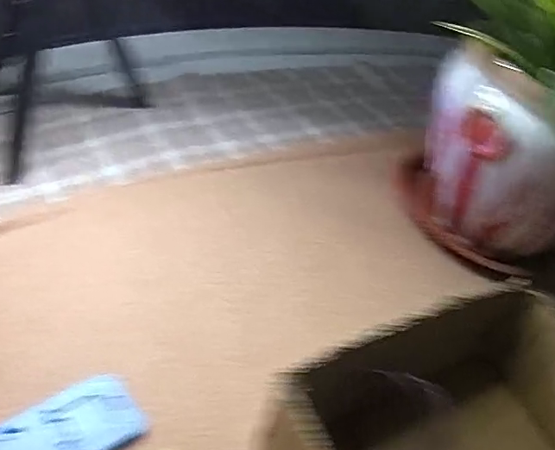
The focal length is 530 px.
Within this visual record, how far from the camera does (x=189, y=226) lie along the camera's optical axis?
0.355 metres

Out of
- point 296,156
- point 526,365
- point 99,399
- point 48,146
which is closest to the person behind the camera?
point 99,399

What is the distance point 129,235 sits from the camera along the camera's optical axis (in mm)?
339

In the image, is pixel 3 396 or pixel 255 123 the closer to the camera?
pixel 3 396

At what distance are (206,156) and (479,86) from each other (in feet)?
0.696

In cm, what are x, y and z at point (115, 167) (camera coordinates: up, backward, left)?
(4.7, -39.3, 12.2)

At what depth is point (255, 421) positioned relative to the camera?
259 mm

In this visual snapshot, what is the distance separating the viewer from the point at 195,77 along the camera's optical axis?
52.1 centimetres

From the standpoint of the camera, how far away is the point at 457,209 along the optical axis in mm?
381

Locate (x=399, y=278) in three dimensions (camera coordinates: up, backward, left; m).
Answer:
(-0.036, -0.360, -0.083)

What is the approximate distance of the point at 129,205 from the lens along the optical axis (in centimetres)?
35.9

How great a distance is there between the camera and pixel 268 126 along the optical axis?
1.567ft

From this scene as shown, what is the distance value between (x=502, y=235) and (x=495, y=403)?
0.422 feet

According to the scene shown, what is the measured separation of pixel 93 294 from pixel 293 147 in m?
0.222

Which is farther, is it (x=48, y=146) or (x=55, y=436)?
(x=48, y=146)

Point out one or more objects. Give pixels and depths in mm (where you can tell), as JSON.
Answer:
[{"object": "light blue card", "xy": [59, 432], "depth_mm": 226}, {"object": "hair band", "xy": [410, 418]}]

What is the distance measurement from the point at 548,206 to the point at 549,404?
13.1 centimetres

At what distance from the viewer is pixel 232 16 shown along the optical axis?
22.48 inches
